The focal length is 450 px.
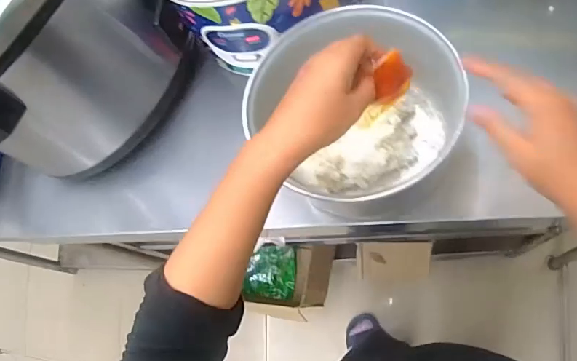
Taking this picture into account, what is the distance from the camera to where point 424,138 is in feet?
1.81

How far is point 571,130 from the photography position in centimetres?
25.6

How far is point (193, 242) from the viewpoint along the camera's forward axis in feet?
1.07

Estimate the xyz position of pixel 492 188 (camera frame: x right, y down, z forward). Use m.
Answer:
(0.248, 0.007, 0.507)

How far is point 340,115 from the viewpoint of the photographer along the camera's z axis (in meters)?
0.34

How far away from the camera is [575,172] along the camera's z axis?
10.11 inches

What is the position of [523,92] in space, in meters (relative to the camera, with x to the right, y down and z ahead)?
(0.159, -0.065, 0.275)

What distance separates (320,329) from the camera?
1342mm

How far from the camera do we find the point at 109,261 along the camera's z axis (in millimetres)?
1558

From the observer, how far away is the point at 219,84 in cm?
70.3

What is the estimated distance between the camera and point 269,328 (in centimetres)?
135.6

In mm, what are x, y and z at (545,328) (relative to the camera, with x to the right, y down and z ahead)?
(657, 385, 977)
